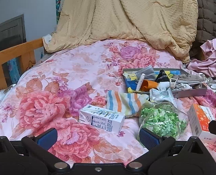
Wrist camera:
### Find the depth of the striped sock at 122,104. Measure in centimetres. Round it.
The camera is 38 centimetres from the striped sock at 122,104.

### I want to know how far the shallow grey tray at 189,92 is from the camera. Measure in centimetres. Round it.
Maybe 43 centimetres.

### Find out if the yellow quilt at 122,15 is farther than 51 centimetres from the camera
yes

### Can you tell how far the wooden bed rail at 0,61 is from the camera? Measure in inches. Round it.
Approximately 15 inches.

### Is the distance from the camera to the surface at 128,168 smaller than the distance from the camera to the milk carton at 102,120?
yes

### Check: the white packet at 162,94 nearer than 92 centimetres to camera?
yes

